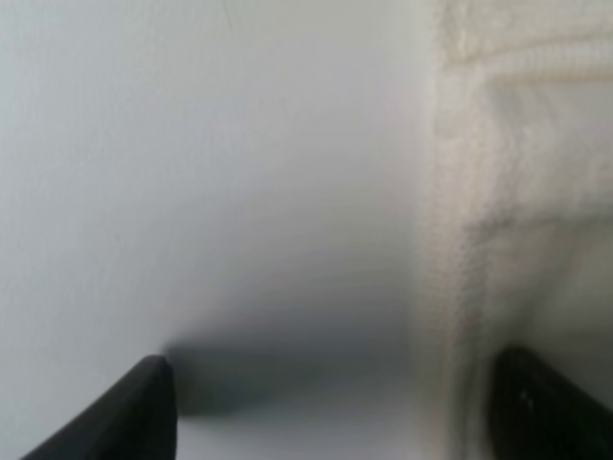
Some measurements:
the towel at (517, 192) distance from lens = 10.4 cm
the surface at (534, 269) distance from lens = 11.2 cm
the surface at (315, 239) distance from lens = 11.5 cm
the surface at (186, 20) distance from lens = 10.0 cm
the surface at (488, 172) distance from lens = 10.4 cm
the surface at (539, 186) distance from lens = 10.4 cm
